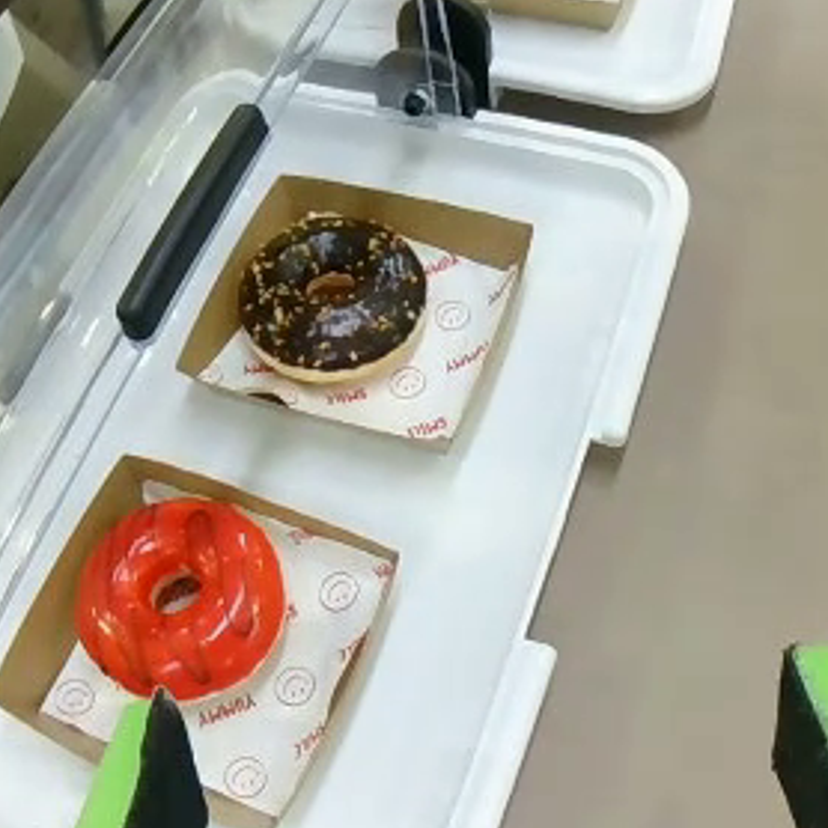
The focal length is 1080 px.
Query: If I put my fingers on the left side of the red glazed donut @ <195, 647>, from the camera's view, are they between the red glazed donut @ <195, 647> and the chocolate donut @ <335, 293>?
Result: no
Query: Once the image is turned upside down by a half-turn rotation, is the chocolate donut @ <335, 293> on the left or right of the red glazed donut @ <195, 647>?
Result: left
